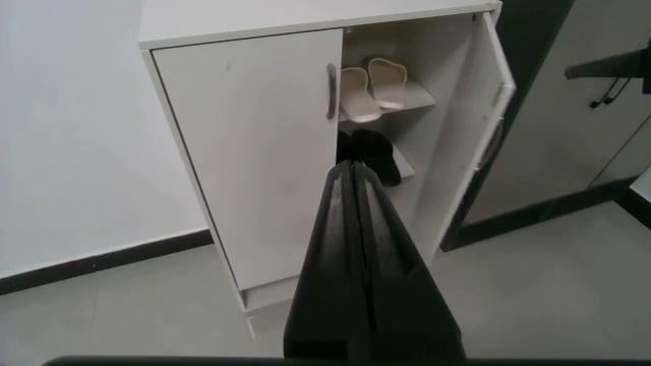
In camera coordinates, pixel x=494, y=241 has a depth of 126.4 cm.
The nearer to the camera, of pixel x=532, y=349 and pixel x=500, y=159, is pixel x=500, y=159.
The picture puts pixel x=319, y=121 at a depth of 58.6 cm.
